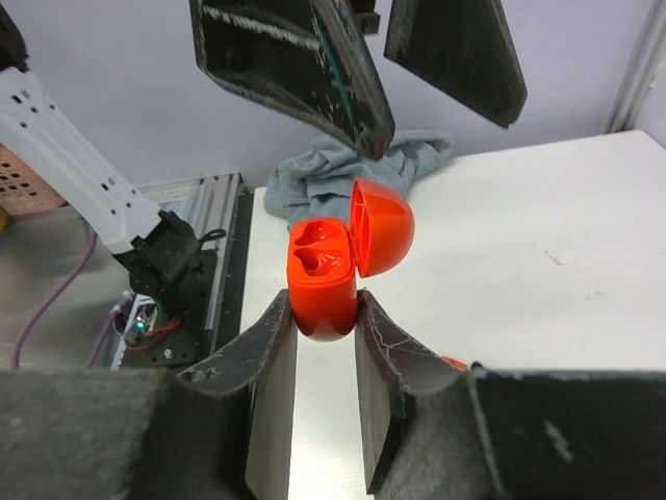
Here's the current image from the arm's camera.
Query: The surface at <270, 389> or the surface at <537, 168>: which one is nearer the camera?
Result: surface at <270, 389>
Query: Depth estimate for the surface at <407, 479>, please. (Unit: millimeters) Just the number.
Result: 64
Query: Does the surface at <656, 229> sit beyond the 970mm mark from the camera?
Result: No.
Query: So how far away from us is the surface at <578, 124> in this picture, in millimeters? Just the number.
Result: 757
